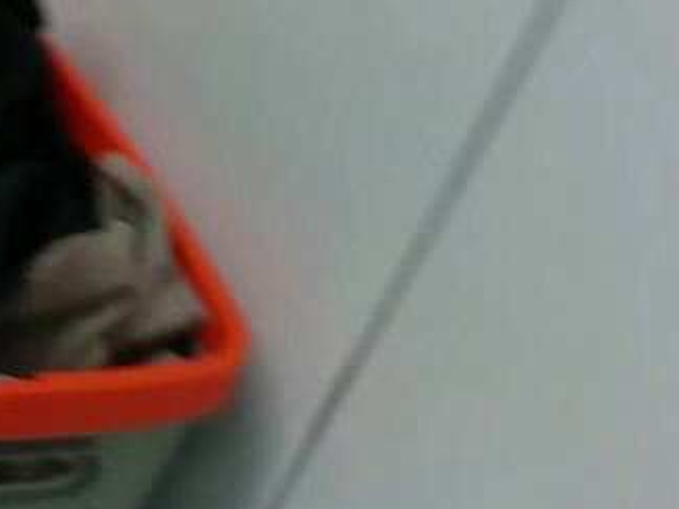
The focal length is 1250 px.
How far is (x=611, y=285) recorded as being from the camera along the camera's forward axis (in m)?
0.40

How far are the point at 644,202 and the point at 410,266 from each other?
11.6 cm

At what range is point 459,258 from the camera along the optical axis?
457 mm

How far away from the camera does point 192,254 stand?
57.1 cm

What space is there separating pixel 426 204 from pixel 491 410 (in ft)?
0.28

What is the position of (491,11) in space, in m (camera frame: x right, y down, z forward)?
(0.053, -0.085, 0.448)

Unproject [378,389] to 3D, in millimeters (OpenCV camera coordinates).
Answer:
(16, 53, 493)

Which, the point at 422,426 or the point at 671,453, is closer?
the point at 671,453

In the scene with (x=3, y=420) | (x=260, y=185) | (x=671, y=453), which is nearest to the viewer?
(x=671, y=453)

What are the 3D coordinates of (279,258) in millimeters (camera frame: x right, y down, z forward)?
(-27, 2, 555)

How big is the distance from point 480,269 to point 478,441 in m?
0.06

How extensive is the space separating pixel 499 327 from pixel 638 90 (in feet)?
0.32

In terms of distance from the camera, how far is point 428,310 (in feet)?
1.54

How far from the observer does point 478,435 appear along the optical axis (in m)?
0.44

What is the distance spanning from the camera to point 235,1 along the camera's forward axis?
1.986ft

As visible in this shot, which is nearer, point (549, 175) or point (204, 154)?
point (549, 175)

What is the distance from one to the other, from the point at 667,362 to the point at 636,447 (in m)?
0.03

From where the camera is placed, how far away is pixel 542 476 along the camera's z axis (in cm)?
41.7

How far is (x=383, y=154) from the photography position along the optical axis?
497 millimetres

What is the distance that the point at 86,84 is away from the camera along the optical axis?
0.71 meters

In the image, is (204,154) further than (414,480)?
Yes

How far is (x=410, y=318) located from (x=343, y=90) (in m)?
0.10

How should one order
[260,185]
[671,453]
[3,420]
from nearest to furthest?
[671,453] < [3,420] < [260,185]
